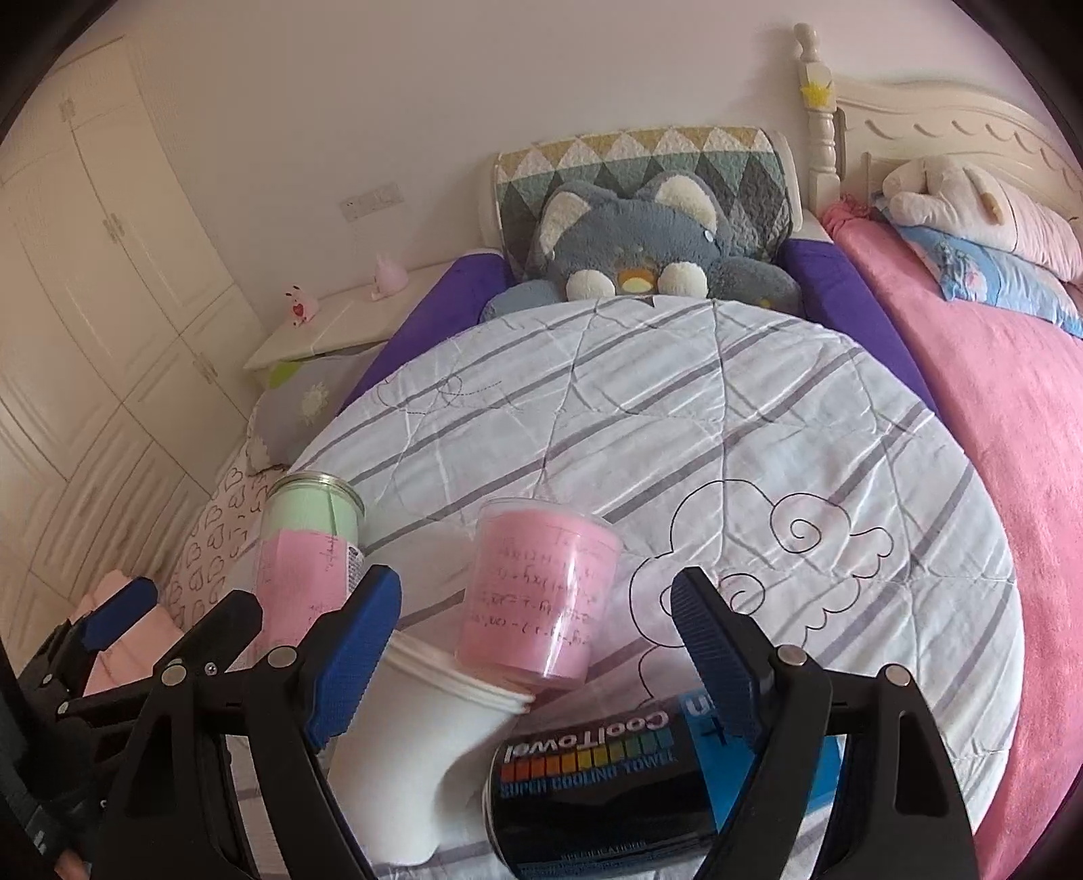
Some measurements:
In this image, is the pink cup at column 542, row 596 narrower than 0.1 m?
Yep.
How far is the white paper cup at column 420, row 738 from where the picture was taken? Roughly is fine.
Estimated at 0.12 m.
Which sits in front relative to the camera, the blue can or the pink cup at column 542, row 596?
Closer: the blue can
